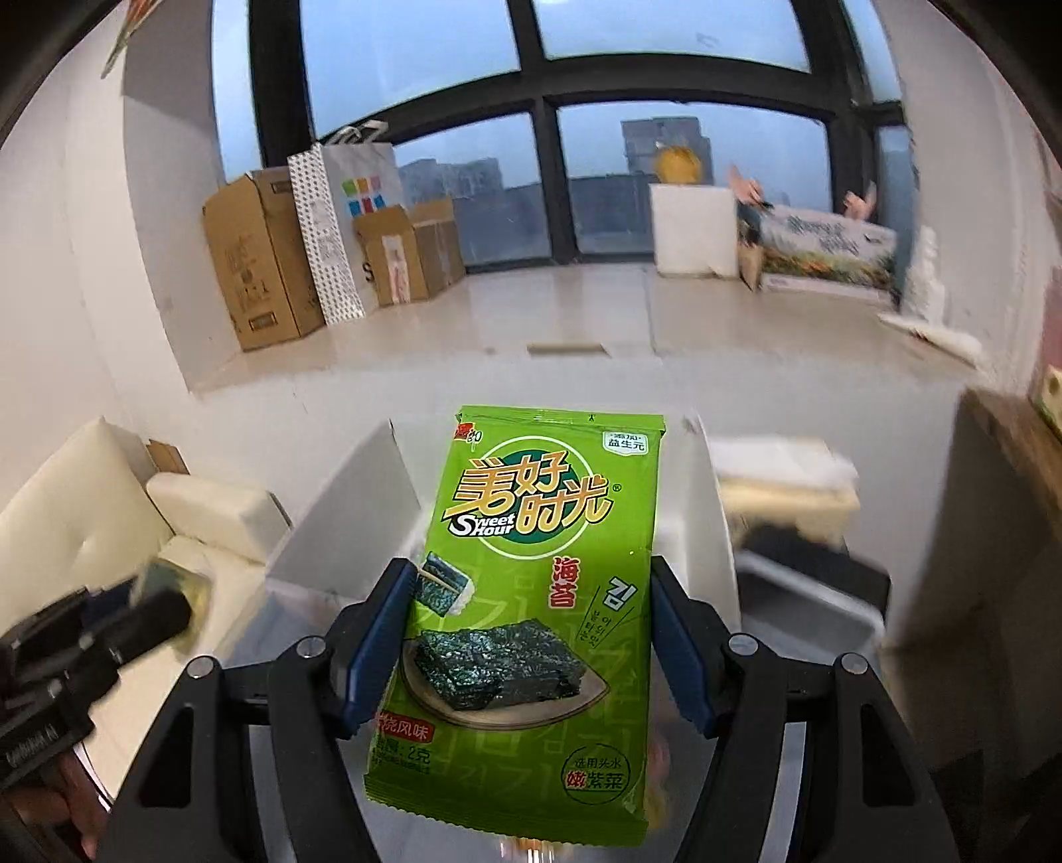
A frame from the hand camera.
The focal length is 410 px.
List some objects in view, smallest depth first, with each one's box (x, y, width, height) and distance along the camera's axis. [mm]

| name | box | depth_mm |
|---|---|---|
| white box | [268, 416, 472, 215] | 361 |
| white plastic bin | [222, 416, 518, 447] | 361 |
| yellow round object | [655, 145, 47, 40] | 575 |
| brown cardboard box | [203, 167, 122, 184] | 588 |
| white box | [650, 184, 89, 94] | 606 |
| white paper bag | [288, 122, 117, 203] | 651 |
| brown cardboard box | [354, 198, 111, 108] | 716 |

